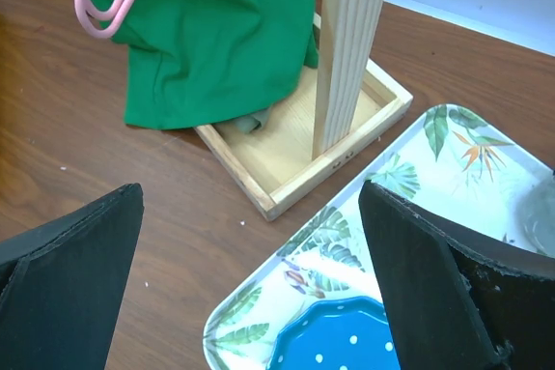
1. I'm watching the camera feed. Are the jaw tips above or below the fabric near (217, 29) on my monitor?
below
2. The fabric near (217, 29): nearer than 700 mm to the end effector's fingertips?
yes
